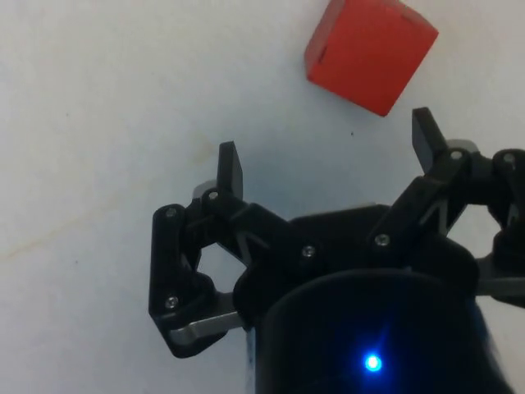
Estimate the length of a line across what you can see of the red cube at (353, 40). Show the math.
Real size ≈ 5.8 cm
Edges: (320, 23), (414, 72)
Size in the image = √((414 − 320)² + (72 − 23)²) = 106 px
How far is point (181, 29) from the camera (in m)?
0.30
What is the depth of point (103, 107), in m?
0.33
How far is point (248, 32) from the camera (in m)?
0.30
